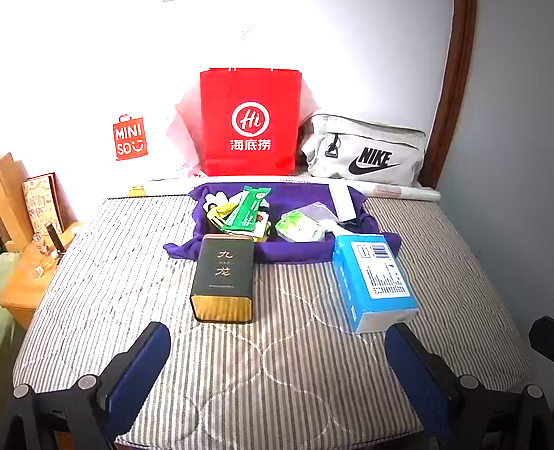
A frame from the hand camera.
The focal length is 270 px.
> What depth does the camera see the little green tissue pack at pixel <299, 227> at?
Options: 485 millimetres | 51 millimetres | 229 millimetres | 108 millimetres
485 millimetres
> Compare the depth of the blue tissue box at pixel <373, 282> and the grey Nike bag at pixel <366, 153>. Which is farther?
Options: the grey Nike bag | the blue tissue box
the grey Nike bag
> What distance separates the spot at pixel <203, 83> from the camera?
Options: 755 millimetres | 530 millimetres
530 millimetres
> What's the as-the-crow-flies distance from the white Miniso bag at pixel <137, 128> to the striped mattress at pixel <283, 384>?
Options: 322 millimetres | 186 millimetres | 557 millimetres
557 millimetres
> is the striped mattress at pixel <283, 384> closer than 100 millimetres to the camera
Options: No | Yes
No
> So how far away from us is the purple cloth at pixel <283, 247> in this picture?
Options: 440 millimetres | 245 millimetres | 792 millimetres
440 millimetres
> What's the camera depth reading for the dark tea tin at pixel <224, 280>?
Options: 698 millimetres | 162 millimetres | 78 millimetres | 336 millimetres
336 millimetres
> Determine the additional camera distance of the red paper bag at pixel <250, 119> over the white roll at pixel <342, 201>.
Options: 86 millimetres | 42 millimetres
86 millimetres
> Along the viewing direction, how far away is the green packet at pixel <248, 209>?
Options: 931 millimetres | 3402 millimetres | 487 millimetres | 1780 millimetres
487 millimetres
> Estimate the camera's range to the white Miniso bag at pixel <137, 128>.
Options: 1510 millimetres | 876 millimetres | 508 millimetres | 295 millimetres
508 millimetres
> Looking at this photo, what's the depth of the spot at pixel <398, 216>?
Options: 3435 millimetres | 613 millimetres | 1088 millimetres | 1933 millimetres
613 millimetres
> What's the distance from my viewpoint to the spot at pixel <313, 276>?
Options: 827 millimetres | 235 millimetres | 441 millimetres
441 millimetres
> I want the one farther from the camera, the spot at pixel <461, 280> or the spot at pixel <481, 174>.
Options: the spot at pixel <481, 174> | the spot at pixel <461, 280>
the spot at pixel <481, 174>
